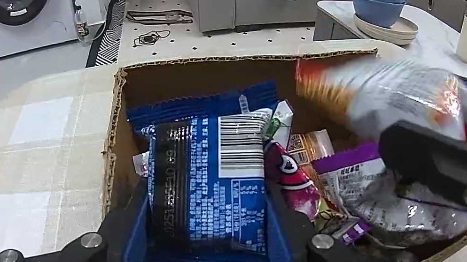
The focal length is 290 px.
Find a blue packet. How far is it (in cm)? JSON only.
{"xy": [206, 184], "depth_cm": 10.9}
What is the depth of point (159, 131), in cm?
12.1
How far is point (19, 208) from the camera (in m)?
0.28
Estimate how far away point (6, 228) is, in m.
0.26
